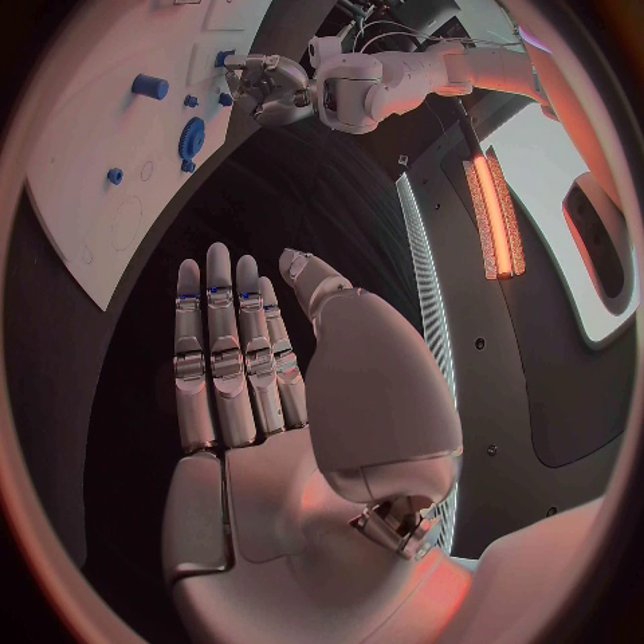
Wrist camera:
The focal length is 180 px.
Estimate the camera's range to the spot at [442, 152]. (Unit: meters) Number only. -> 1.717
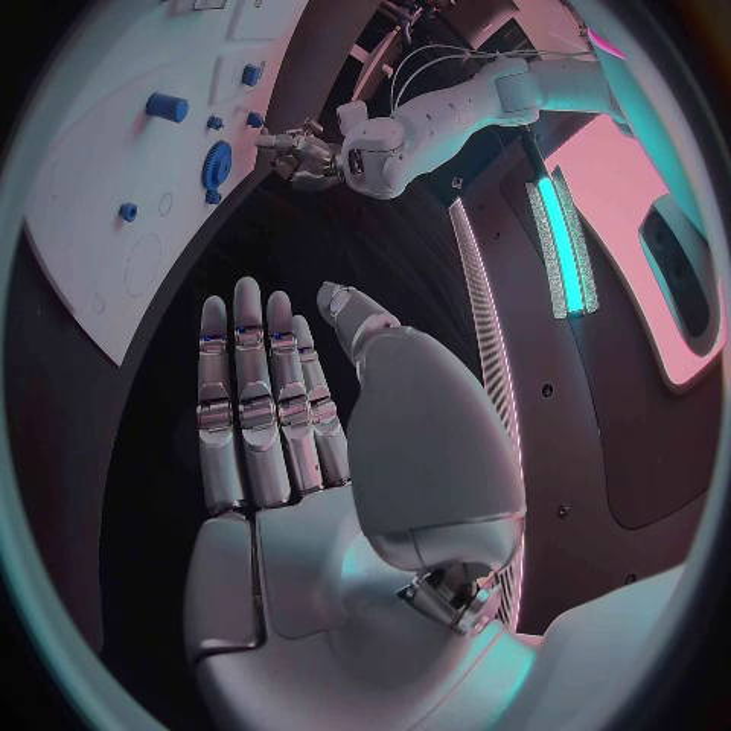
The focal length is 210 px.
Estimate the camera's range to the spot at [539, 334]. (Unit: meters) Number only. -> 1.239
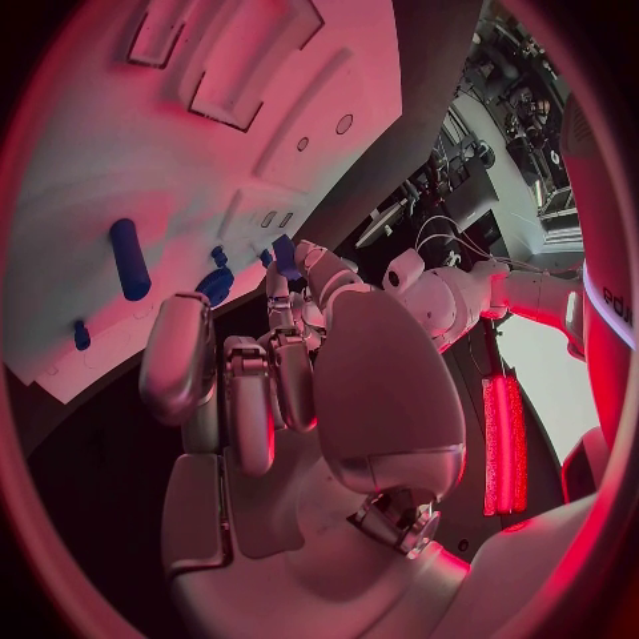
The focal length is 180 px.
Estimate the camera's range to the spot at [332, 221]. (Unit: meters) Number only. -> 0.407
